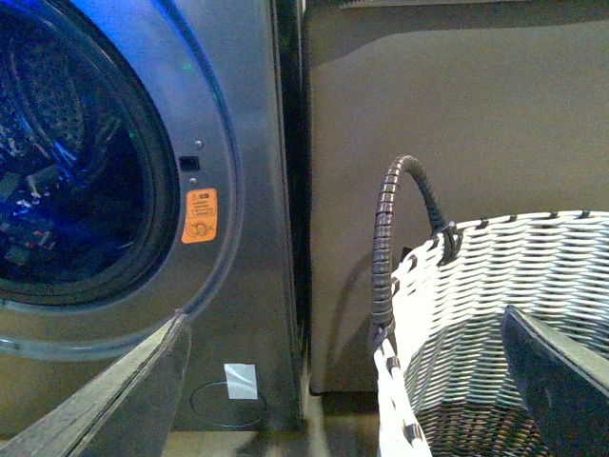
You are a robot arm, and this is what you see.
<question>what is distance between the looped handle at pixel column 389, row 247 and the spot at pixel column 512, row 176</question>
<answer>I'd say 23.4 centimeters.</answer>
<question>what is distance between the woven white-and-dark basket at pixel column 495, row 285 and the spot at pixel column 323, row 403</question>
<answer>I'd say 36.3 centimeters.</answer>
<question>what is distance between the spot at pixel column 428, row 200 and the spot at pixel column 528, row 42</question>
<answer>I'd say 16.3 centimeters.</answer>
